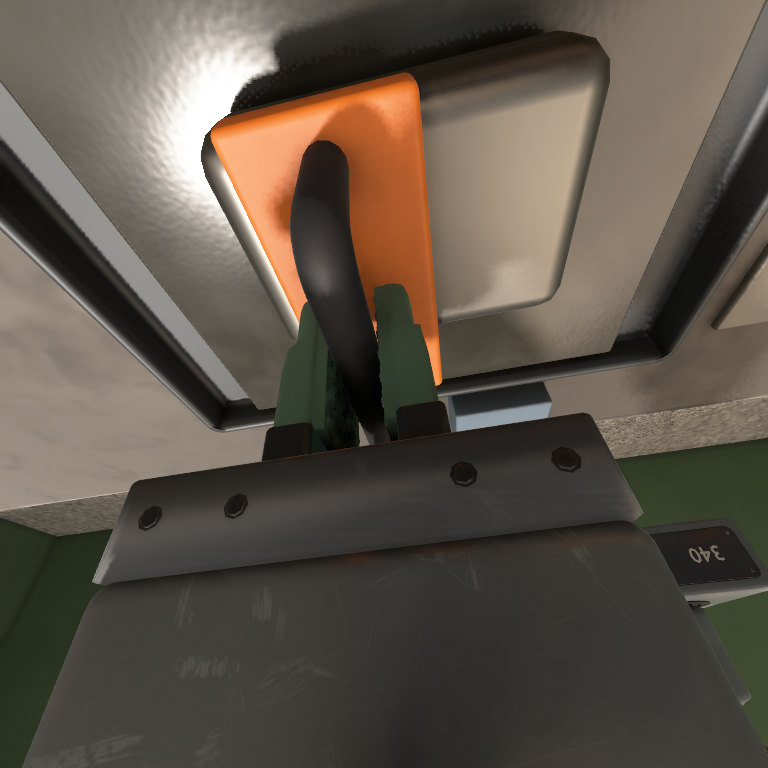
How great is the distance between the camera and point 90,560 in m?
2.316

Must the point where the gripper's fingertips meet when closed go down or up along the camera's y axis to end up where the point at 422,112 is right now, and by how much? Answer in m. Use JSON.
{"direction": "up", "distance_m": 0.066}

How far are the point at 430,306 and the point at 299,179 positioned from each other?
0.075 meters

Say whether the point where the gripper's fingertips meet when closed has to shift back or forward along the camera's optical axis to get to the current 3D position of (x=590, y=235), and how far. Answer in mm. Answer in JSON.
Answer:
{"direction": "forward", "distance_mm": 59}

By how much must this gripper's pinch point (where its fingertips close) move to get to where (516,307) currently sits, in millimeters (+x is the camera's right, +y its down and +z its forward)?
(72, -18, 41)

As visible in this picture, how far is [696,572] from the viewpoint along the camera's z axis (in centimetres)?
40.8

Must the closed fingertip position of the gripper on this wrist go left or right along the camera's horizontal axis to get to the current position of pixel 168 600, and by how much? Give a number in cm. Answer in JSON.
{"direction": "left", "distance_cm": 2.8}

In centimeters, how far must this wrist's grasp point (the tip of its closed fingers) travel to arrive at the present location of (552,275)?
9.2

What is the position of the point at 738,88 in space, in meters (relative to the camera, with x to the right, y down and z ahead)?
(0.166, -0.138, 0.163)

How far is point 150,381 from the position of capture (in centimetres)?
29.9

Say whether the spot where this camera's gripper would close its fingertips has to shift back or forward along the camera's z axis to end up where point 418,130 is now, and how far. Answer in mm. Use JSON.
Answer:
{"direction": "back", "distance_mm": 30}

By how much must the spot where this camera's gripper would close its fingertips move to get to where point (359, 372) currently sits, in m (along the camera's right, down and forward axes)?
(0.000, 0.016, -0.031)

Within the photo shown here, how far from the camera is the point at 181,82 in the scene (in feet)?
0.430

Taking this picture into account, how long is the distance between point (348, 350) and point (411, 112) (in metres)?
0.068

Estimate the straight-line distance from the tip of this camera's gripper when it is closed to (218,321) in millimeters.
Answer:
130

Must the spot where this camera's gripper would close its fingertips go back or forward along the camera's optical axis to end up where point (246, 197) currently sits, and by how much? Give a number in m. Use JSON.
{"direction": "back", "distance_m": 0.020}

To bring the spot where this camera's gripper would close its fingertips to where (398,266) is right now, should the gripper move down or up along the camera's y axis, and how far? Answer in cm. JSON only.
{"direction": "up", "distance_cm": 2.5}

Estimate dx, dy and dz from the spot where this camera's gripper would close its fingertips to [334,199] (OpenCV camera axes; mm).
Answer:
(-4, -22, -52)

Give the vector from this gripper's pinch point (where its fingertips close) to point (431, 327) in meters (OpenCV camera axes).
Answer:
(0.029, -0.006, 0.027)
